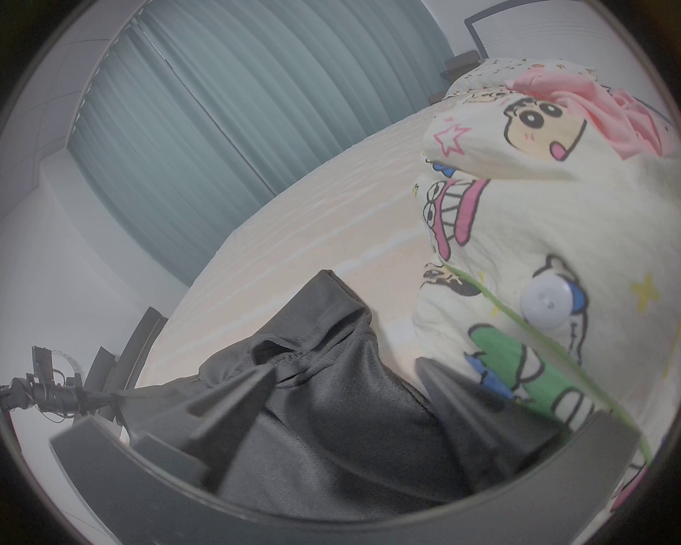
Measured from the camera, pixel (393,334) is ten centimetres away.
The camera is separated from pixel (232,122) by ninety-two centimetres.
Taking pixel (438,162) as the reference, pixel (393,185) is farther away by thirteen centimetres.
From pixel (393,185) to pixel (442,176) it is fifteen centimetres.
The distance between the lens and pixel (442,176) is nine centimetres.
